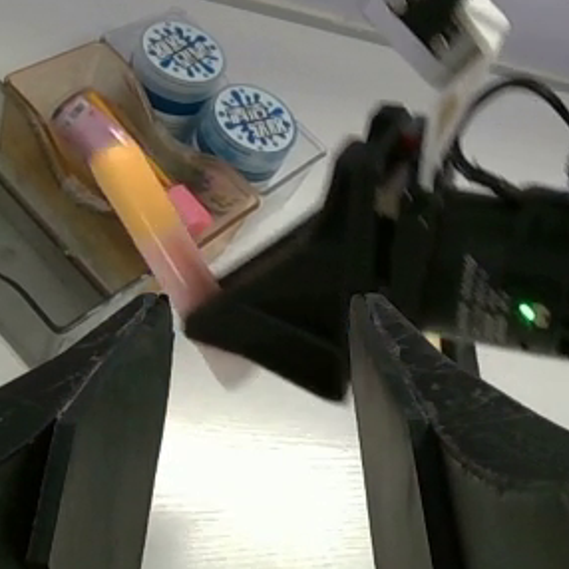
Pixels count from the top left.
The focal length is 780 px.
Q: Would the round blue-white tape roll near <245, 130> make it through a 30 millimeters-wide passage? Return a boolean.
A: false
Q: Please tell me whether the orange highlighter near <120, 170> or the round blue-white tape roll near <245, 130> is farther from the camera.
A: the round blue-white tape roll
